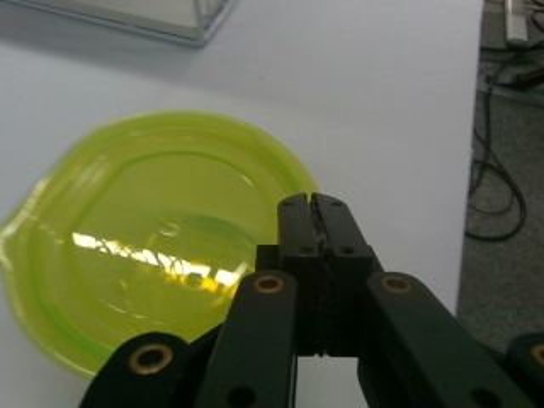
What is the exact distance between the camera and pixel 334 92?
259mm

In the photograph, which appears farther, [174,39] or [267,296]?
[174,39]

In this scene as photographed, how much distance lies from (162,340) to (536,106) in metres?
1.661

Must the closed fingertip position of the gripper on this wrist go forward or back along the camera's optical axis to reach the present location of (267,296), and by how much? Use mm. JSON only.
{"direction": "back", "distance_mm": 44}

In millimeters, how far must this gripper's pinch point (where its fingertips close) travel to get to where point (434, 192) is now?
137

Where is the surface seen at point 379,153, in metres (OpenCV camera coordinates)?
(0.068, -0.032, 0.232)

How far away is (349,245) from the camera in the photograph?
0.082 meters

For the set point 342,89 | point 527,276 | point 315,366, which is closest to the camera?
point 315,366

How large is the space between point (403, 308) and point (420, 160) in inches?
7.37

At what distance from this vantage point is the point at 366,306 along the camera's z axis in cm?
7.0

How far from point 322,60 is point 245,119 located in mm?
83

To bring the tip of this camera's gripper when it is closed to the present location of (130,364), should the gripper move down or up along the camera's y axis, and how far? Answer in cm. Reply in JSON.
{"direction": "down", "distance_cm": 1.7}

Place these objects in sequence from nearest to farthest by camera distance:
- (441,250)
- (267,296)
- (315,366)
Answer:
(267,296) → (315,366) → (441,250)

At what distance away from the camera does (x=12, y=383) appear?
0.163 metres

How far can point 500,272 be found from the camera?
98.8 cm

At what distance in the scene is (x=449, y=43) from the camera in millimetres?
293

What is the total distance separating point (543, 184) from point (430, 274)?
1.241 metres

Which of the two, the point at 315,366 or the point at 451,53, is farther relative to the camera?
the point at 451,53

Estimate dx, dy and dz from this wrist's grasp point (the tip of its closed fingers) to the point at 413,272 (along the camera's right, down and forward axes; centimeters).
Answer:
(6.3, 3.0, 7.9)

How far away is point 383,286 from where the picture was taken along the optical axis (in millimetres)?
69

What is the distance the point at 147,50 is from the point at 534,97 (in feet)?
5.097

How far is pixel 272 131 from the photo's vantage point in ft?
0.785

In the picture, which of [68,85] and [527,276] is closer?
[68,85]

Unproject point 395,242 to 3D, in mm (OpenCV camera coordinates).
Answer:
(67, 21, 201)

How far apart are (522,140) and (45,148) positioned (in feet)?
4.728

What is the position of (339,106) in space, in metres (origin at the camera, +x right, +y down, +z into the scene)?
(0.046, -0.067, 0.253)

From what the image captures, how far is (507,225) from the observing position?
42.11 inches
